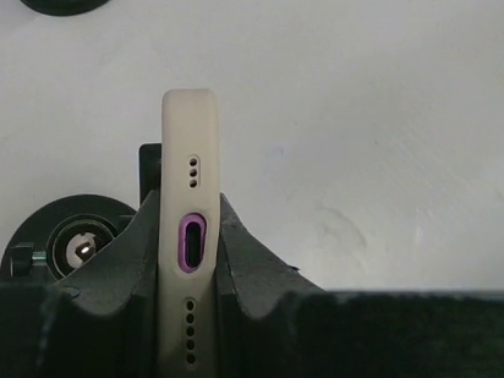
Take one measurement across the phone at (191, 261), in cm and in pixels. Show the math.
Real span ≈ 1.1 cm
Edges: (158, 261), (216, 261)
Span in the image = 216 − 158 = 58 px
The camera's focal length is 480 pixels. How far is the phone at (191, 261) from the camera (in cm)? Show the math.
Depth = focal length × real span / span in the image = 480 × 1.1 / 58 = 9.1 cm
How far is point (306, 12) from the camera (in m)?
0.444
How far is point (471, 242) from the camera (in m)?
0.360
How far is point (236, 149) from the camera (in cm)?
38.7
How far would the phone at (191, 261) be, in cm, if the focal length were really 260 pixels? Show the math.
Depth = focal length × real span / span in the image = 260 × 1.1 / 58 = 4.9 cm
